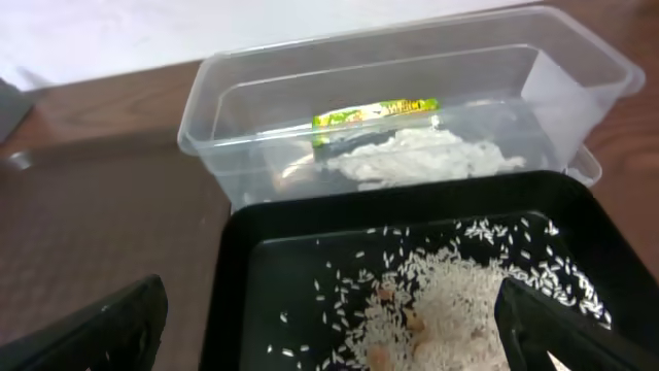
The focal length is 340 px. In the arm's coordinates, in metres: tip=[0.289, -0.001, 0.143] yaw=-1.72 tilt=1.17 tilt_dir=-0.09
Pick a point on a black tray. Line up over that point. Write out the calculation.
Black tray: pixel (242, 269)
Where the gripper would land: below the image
Gap right in the image ≈ -0.089 m
Gap up in the image ≈ 0.091 m
Image right, in the arm's axes = (cos(yaw), sin(yaw)) = (cos(-1.72), sin(-1.72)) = (-0.149, -0.989)
Image up, in the arm's axes = (-sin(yaw), cos(yaw)) = (0.989, -0.149)
Move = gap right × image right + gap up × image up = -0.089 × (-0.149, -0.989) + 0.091 × (0.989, -0.149) = (0.103, 0.074) m
Goal = tip + move = (0.289, -0.001) + (0.103, 0.074) = (0.392, 0.073) m
Length of the move = √(0.103² + 0.074²) = 0.127 m
Lined up to begin with (within 0.02 m)? 0.127 ≥ 0.02, so no
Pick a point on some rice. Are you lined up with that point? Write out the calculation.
Rice: pixel (463, 310)
Where the gripper would land: below the image
Gap right in the image ≈ 0.072 m
Gap up in the image ≈ 0.051 m
Image right, in the arm's axes = (cos(yaw), sin(yaw)) = (cos(-1.72), sin(-1.72)) = (-0.149, -0.989)
Image up, in the arm's axes = (-sin(yaw), cos(yaw)) = (0.989, -0.149)
Move = gap right × image right + gap up × image up = 0.072 × (-0.149, -0.989) + 0.051 × (0.989, -0.149) = (0.040, -0.079) m
Goal = tip + move = (0.289, -0.001) + (0.040, -0.079) = (0.329, -0.080) m
Length of the move = √(0.040² + (-0.079)²) = 0.089 m
Lined up (within 0.02 m)? 0.089 ≥ 0.02, so no
